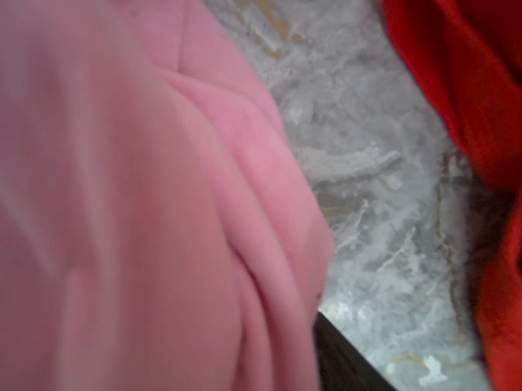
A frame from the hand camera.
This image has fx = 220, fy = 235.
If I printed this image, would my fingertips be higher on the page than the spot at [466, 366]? yes
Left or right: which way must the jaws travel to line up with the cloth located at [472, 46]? right
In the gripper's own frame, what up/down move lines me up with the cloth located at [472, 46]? up 9.7 cm
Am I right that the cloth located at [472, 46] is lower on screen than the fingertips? no
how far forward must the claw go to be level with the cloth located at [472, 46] ~1.6 cm
